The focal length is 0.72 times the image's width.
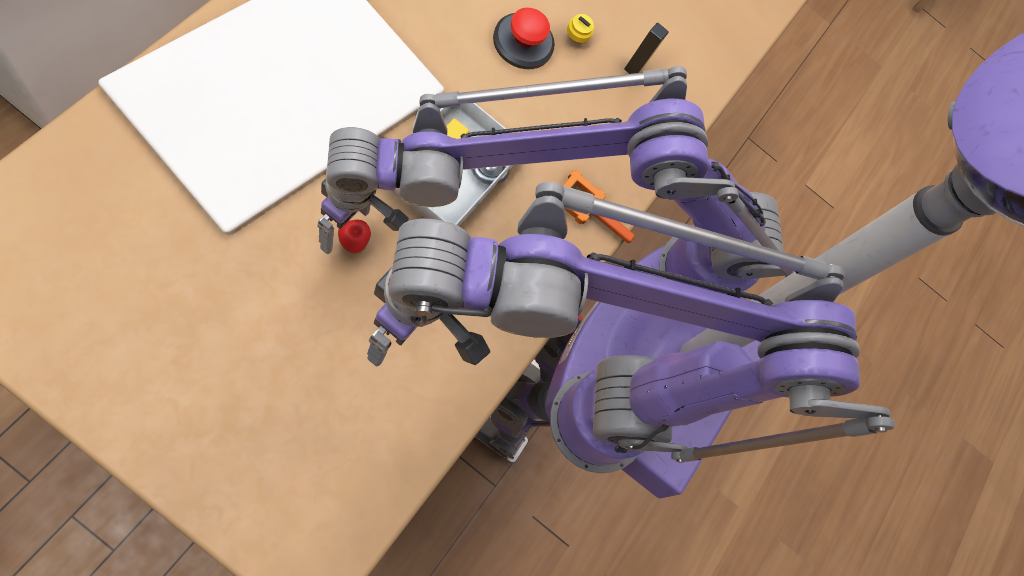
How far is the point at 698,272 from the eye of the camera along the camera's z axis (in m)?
1.265

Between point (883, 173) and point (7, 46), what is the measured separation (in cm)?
270.5

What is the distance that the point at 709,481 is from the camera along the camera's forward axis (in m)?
2.210

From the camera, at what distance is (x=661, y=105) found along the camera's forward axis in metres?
0.924

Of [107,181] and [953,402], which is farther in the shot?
[953,402]

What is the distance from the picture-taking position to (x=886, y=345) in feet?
8.248

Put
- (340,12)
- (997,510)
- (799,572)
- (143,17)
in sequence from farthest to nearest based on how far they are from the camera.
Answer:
(997,510)
(799,572)
(143,17)
(340,12)

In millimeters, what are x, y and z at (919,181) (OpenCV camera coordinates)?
(1516, -396, 2772)

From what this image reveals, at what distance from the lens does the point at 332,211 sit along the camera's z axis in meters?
1.069

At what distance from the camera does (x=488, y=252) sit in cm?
66.7

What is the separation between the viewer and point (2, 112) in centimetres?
202.2

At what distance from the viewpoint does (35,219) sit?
1.154 meters

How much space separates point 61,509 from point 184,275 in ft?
3.224

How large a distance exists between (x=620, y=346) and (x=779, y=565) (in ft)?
4.252

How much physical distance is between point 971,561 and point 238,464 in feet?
7.567

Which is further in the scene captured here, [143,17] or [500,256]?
[143,17]

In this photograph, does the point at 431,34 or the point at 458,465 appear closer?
the point at 431,34

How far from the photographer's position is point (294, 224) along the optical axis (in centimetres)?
125.4

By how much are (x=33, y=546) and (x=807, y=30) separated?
2978mm

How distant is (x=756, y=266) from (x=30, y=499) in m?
1.727

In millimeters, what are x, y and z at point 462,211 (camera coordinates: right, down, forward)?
(-89, -137, 1334)

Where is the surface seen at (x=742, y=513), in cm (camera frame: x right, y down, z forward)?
(68.3, 66.8, 220.6)

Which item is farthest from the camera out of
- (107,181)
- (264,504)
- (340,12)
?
(340,12)
